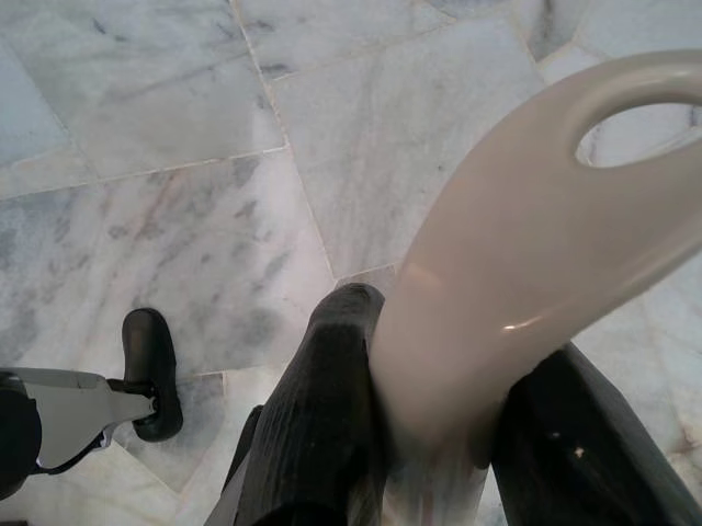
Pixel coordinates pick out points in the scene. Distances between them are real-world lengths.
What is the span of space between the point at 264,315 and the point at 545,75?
0.563 m

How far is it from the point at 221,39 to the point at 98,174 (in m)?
0.284

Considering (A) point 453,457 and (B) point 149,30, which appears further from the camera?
(B) point 149,30

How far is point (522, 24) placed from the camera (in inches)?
26.45

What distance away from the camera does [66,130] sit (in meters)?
0.697

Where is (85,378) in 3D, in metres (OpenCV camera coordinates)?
(-0.280, 0.127, 0.468)

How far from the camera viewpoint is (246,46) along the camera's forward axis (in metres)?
0.681

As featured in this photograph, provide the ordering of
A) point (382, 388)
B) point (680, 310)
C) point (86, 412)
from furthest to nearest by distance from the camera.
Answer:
1. point (680, 310)
2. point (86, 412)
3. point (382, 388)

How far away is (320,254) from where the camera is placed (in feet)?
2.203

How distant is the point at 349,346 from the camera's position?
0.065m

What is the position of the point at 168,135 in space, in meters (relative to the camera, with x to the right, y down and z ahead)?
(-0.280, -0.191, 0.684)

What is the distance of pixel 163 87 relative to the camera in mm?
686

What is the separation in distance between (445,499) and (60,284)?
0.777m

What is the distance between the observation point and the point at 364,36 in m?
0.676

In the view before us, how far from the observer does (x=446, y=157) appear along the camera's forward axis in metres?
0.669

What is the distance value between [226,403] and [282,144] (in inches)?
15.90

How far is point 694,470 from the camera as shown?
666mm

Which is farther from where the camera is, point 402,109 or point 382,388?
point 402,109

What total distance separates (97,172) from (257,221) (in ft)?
0.875

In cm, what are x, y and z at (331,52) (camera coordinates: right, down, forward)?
(-2.7, -31.7, 67.7)

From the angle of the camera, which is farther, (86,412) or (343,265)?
(343,265)

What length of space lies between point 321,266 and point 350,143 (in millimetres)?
193

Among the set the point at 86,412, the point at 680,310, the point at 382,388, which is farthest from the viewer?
the point at 680,310
